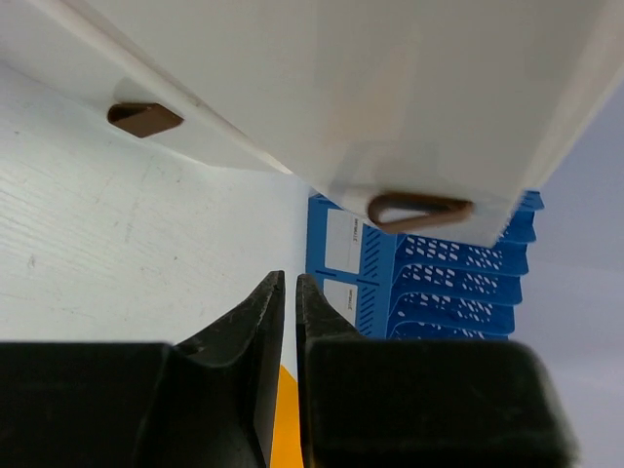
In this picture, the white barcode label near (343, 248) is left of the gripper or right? right
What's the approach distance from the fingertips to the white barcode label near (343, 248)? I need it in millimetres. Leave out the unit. 243
